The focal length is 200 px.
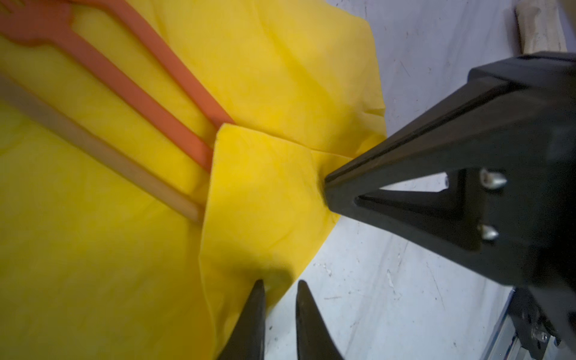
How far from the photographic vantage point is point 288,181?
102 mm

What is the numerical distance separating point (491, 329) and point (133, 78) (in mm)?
323

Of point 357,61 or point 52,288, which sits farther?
point 357,61

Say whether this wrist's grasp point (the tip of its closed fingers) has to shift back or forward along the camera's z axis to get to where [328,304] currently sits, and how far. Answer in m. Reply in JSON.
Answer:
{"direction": "forward", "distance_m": 0.023}

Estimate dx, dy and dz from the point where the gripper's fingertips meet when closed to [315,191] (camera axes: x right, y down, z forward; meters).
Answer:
(0.019, -0.044, 0.016)

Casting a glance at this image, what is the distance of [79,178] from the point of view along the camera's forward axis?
7.3 centimetres

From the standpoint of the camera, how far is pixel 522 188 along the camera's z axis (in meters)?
0.06

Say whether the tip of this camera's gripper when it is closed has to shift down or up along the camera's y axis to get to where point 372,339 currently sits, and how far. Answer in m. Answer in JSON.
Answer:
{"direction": "down", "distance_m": 0.046}

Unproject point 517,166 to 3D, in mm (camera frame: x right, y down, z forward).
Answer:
(70, -3, 61)

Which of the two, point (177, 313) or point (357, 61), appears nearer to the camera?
point (177, 313)

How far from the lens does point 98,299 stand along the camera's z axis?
0.07m

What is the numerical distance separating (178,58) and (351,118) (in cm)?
9.3

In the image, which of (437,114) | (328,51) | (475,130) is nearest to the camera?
(475,130)

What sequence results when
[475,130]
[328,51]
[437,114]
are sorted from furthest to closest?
[328,51], [437,114], [475,130]

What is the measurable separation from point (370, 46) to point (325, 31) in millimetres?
37

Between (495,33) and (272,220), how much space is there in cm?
31.1

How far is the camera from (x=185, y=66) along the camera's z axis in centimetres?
8.6

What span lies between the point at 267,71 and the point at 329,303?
12.4 centimetres

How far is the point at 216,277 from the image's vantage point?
0.09 meters

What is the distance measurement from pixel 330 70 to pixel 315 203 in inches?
2.82

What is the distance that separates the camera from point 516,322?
210 millimetres

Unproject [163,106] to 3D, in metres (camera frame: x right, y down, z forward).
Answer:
(-0.049, -0.027, 0.083)

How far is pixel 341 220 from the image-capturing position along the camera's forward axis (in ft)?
0.40

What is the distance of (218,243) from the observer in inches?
3.51

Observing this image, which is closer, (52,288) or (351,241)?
(52,288)

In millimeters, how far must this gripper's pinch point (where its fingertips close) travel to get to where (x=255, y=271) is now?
15

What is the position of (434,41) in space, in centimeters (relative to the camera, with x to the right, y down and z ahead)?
(12.9, -10.8, 17.2)
